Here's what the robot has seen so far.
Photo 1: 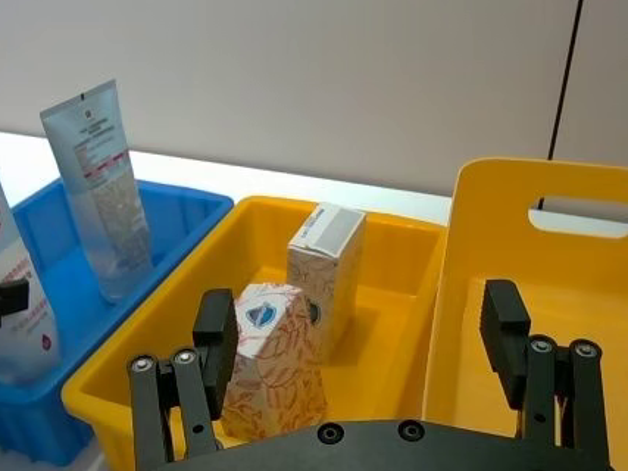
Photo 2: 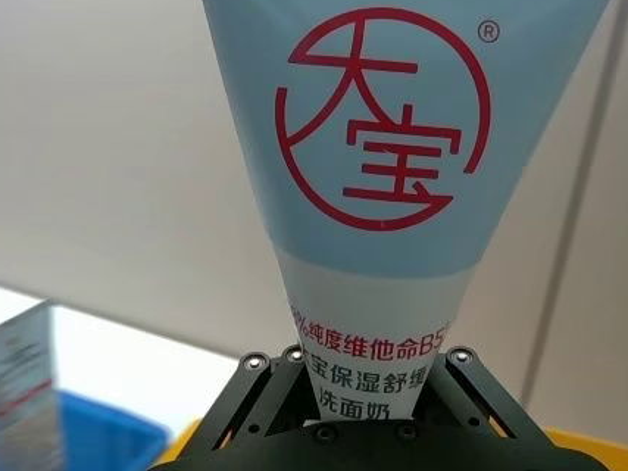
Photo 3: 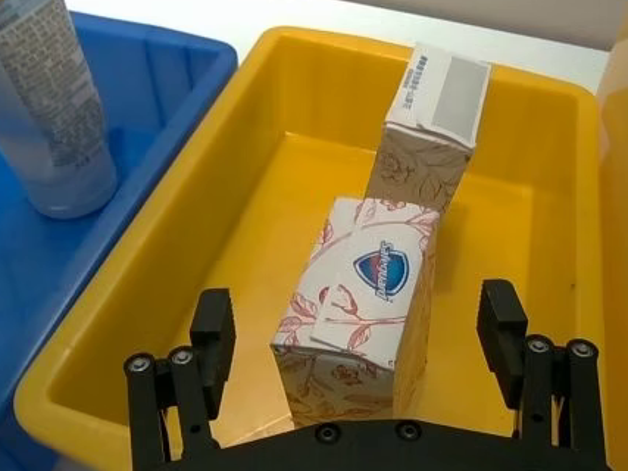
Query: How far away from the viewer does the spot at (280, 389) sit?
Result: 0.244 m.
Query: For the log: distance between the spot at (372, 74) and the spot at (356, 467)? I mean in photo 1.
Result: 0.487 m.
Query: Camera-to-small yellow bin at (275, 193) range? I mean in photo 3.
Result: 0.314 m.
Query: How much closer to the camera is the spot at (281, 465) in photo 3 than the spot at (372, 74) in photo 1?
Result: 0.442 m.
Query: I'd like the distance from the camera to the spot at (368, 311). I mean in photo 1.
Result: 0.465 m.
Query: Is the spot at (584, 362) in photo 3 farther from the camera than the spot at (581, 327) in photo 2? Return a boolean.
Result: False
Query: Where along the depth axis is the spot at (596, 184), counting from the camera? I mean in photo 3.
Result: 0.247 m.
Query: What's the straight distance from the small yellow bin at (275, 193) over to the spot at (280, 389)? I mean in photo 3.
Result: 0.112 m.
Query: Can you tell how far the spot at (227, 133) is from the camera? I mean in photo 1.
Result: 0.660 m.
